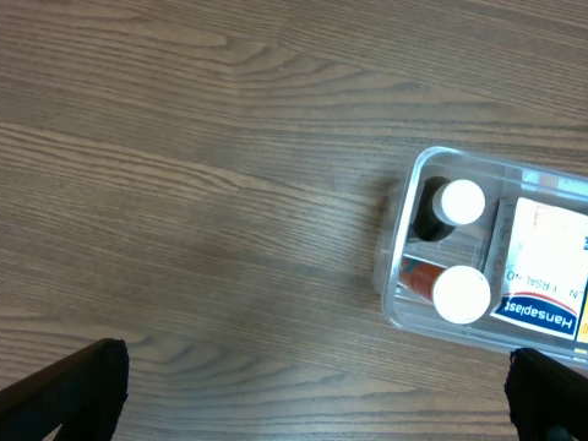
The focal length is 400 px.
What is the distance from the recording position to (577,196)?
0.303 m

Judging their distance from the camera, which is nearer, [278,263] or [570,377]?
[570,377]

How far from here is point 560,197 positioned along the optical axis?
31.8 centimetres

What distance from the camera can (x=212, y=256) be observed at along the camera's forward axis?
36.6cm

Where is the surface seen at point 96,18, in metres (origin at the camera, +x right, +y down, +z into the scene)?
(-0.181, -0.185, 0.374)

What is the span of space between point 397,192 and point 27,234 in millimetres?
336

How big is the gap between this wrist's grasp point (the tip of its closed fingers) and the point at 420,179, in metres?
0.212

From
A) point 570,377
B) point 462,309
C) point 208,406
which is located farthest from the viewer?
point 208,406

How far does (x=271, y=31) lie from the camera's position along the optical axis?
14.73 inches

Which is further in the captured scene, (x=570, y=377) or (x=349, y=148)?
(x=349, y=148)

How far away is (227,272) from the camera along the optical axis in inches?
14.39

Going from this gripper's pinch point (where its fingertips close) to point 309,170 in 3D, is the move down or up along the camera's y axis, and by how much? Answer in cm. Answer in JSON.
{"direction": "up", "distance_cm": 8.0}

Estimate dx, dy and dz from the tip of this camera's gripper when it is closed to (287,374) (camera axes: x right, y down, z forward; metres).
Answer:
(-0.010, 0.106, 0.268)

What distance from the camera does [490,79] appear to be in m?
0.374

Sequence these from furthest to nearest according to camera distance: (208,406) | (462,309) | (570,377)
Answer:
(208,406)
(462,309)
(570,377)

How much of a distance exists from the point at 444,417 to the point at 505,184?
0.727 ft

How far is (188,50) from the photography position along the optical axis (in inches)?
14.69

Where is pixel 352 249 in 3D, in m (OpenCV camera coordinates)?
(0.054, 0.027, 0.367)

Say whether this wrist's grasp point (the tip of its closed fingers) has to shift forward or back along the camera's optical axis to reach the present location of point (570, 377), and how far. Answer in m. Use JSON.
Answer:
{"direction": "back", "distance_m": 0.023}

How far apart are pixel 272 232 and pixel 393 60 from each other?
0.200 m

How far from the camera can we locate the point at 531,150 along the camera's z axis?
0.372m

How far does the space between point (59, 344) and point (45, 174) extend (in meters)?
0.152

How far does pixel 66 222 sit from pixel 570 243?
439mm

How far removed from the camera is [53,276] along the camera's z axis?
364mm

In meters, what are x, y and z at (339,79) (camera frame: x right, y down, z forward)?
(0.044, -0.133, 0.373)

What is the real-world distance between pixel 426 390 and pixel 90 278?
324mm

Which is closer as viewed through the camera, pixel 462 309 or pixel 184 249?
pixel 462 309
